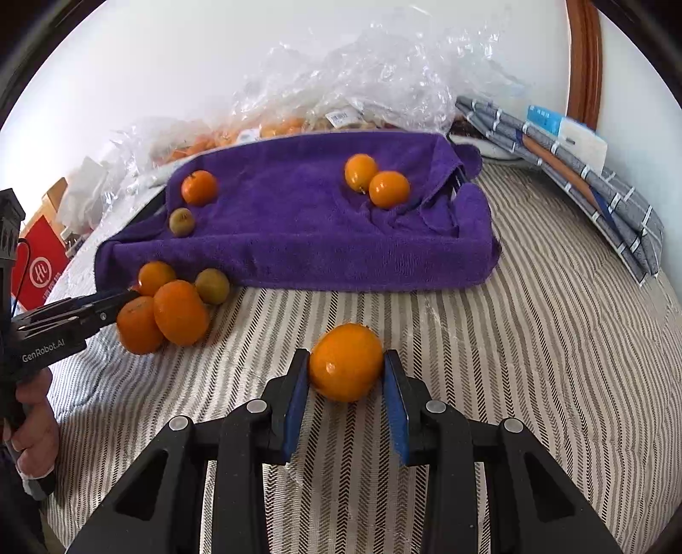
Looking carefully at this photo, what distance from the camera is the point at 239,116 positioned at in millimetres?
371

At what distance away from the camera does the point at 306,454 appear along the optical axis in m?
0.100

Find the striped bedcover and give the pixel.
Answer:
(533, 341)

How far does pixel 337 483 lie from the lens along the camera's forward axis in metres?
0.090

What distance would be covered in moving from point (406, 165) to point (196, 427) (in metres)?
0.274

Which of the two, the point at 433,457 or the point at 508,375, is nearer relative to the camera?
the point at 433,457

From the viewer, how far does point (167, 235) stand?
228 millimetres

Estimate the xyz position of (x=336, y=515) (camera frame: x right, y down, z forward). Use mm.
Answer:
(-4, 95, 80)

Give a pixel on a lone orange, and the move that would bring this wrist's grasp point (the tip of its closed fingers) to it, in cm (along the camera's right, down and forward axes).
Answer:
[346, 362], offset (-0.1, -0.8, -2.8)

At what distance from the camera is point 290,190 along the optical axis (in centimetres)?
24.1

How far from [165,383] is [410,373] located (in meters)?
0.145

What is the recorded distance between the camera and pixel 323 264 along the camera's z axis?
0.147 metres

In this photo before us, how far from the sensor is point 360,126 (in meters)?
0.319

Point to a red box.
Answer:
[41,269]

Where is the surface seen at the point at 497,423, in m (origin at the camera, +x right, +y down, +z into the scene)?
(0.072, 0.064, 0.097)

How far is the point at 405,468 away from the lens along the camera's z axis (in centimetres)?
9.1

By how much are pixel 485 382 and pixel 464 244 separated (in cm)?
7.2

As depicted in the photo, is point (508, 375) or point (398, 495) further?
point (508, 375)

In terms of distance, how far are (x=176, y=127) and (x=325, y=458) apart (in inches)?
20.80

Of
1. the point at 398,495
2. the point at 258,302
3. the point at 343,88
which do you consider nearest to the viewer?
the point at 398,495
